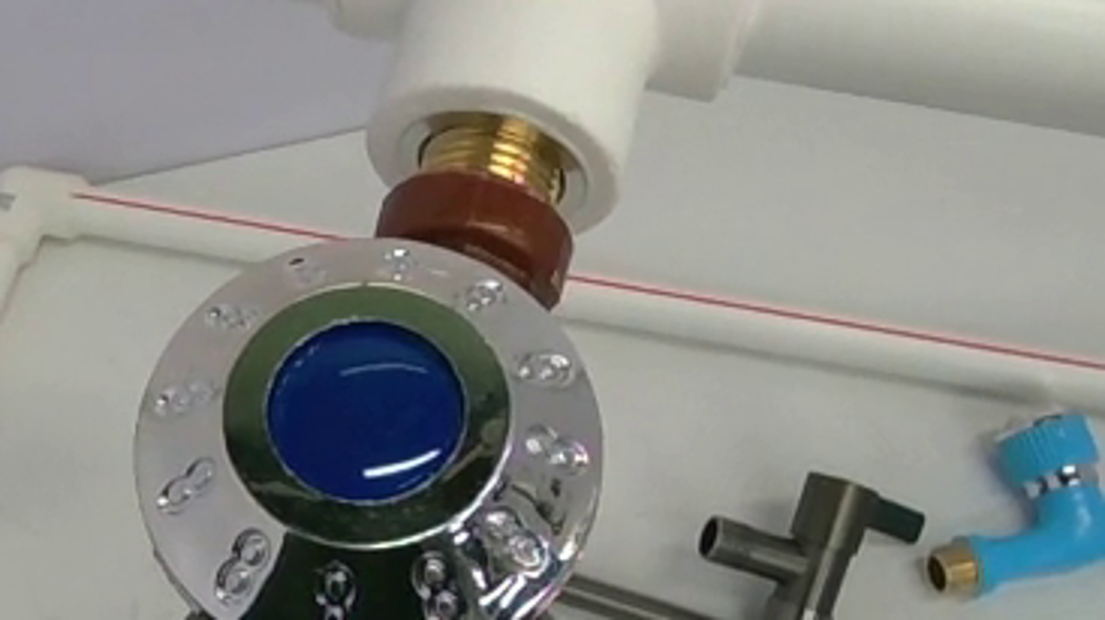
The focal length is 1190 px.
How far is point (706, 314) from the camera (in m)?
0.578
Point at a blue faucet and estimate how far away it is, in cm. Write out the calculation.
Location: (1049, 455)
Endpoints: (1037, 421), (1056, 574)
Size in pixels = √((1056 − 1037)² + (574 − 421)²) = 154 px
Real size ≈ 6.9 cm
Depth = focal length × real size / size in pixels = 1190 × 6.9 / 154 = 53.3 cm
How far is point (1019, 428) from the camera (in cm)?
53.8
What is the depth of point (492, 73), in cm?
16.1
